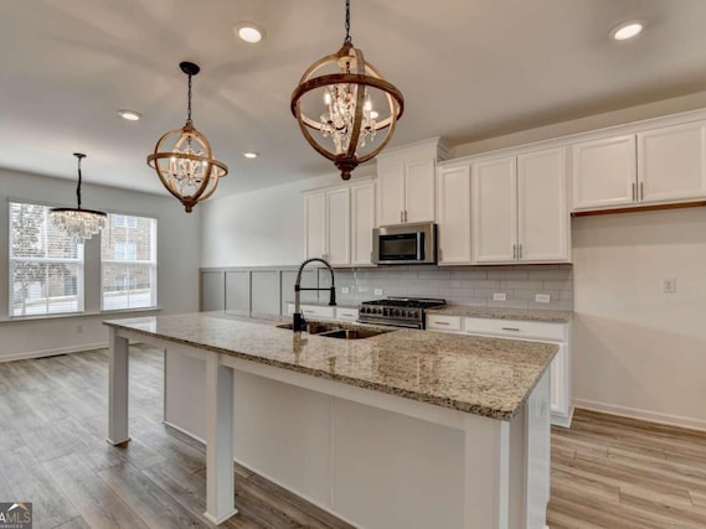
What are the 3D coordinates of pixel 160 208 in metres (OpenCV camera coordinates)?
(-3.51, -1.02, 6.52)

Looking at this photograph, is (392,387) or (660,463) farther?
(660,463)

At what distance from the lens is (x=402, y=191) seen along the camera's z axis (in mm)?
3948

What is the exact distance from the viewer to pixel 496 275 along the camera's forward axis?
3693 mm

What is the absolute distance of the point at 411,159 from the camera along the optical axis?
154 inches

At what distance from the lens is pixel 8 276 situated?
193 inches

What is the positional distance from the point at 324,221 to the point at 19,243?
4.35m

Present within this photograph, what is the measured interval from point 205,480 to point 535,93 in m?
3.60

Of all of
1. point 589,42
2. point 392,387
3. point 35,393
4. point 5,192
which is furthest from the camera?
point 5,192

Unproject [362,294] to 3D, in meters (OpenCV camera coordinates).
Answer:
(0.13, 0.39, 4.75)

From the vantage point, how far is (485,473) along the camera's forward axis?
1.03 m

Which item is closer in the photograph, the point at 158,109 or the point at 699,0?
the point at 699,0

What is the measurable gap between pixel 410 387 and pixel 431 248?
269 centimetres

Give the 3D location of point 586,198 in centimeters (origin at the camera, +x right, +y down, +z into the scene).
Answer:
(193, -55, 299)

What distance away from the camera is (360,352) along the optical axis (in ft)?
5.33

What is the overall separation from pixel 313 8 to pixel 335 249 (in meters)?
2.88

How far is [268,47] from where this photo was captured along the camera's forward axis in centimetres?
224

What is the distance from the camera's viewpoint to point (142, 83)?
2663 millimetres

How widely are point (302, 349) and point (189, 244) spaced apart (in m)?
6.13

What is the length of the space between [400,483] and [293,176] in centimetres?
447

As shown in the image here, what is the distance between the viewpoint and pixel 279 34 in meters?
2.11

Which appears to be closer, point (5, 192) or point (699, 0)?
point (699, 0)

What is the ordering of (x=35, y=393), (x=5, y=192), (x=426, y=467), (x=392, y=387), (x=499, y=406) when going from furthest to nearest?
1. (x=5, y=192)
2. (x=35, y=393)
3. (x=426, y=467)
4. (x=392, y=387)
5. (x=499, y=406)
